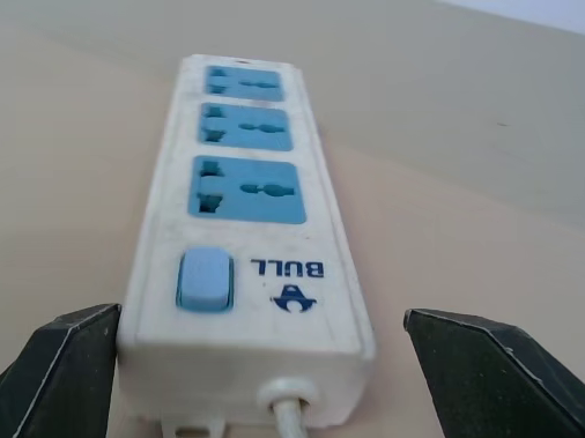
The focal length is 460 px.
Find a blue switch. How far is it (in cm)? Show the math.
Pixel: (205, 281)
Endpoints: (177, 279), (232, 279)
Size in pixels = 232 - 177 = 55 px
Physical size ≈ 1.2 cm
Distance = focal length · physical size / size in pixels = 460 · 1.2 / 55 = 10.0 cm
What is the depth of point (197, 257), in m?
0.11
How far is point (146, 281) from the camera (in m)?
0.10
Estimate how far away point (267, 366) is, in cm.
10.0
